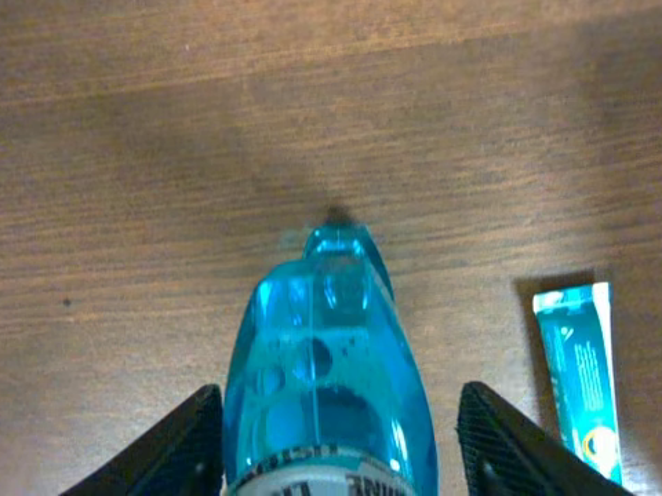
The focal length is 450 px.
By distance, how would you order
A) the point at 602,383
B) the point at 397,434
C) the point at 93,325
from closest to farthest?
the point at 397,434, the point at 602,383, the point at 93,325

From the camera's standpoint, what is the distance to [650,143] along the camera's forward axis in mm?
190

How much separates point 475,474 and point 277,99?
0.547 ft

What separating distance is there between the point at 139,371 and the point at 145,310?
0.100ft

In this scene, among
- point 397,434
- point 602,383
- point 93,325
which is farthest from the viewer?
point 93,325

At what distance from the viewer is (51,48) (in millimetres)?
203

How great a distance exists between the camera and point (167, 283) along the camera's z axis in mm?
212

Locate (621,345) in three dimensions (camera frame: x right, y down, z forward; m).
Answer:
(0.135, 0.045, 0.202)

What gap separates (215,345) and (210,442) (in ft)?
0.44

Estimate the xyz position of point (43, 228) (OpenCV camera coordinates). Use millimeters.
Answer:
(-134, -9, 213)

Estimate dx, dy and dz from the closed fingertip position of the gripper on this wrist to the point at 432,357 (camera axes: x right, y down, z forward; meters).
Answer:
(0.045, 0.018, 0.113)

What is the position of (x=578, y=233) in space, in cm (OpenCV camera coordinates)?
(11.2, -0.7, 19.7)

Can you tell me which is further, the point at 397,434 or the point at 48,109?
the point at 48,109

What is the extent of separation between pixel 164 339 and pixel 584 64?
0.23 m

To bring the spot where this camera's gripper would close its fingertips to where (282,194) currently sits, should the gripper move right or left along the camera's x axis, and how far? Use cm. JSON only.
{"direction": "left", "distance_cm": 2.5}

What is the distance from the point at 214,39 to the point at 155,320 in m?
0.13

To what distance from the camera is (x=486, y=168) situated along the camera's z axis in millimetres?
196

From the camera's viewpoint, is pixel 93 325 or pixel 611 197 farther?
pixel 93 325

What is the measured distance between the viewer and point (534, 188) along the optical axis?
0.20 metres

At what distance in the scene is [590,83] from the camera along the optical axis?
189 mm

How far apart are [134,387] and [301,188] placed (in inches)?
4.98

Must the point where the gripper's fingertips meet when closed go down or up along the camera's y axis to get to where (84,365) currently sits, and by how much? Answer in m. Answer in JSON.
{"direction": "down", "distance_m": 0.023}

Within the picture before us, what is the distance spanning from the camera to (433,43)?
19.2 cm

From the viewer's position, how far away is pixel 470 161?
0.645 feet

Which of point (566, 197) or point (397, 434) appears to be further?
point (566, 197)

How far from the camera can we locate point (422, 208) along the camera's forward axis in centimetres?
20.1

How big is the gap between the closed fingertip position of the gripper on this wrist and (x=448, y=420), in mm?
137
